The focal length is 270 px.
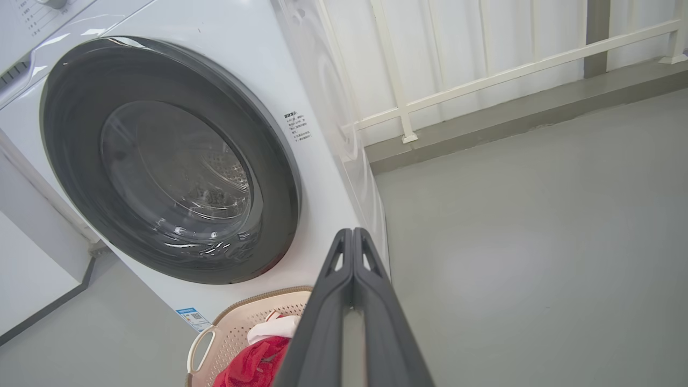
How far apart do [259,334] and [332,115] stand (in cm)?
50.3

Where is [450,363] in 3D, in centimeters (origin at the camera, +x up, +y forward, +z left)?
(-28.6, 49.9, -20.7)

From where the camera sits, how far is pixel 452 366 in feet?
1.62

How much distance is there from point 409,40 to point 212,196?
1.12 m

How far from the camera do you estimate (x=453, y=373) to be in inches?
19.05

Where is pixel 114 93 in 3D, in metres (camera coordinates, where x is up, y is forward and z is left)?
(0.189, 0.401, 0.355)

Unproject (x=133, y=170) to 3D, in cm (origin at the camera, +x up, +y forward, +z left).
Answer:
(9.2, 54.2, 43.6)

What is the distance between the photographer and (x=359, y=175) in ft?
2.08

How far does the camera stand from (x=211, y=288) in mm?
663

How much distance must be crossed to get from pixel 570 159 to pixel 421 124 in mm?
704

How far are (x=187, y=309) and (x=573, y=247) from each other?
0.99m

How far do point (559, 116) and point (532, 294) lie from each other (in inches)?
36.45

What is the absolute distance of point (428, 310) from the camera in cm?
60.8

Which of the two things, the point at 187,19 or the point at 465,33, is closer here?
the point at 187,19

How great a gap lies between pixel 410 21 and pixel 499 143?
25.88 inches

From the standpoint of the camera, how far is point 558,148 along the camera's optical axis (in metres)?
0.94

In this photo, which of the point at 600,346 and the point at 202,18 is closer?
the point at 202,18

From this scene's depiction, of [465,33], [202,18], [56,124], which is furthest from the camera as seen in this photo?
[465,33]

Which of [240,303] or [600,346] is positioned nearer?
[600,346]

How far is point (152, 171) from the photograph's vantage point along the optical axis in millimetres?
541

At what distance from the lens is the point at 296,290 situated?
0.62m

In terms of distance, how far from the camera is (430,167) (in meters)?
1.18

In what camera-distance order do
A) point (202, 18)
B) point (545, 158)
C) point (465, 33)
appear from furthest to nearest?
point (465, 33)
point (545, 158)
point (202, 18)
